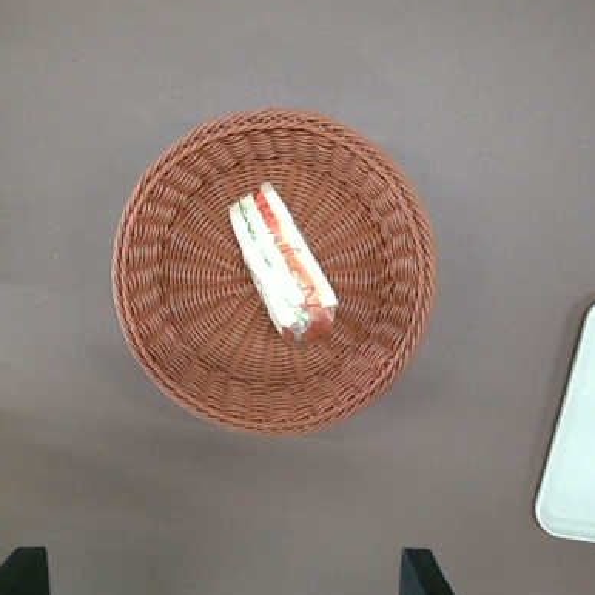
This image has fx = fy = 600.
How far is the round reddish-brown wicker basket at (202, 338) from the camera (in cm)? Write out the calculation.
Physical size: about 29.0 cm
Opposite edges: (274, 110), (274, 433)
Size in pixels = 433 - 110 = 323 px
Distance from the camera = focal length * physical size / size in pixels = 600 * 29.0 / 323 = 53.9 cm
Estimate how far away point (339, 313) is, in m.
0.587
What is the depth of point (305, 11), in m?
0.543
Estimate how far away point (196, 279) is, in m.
0.586
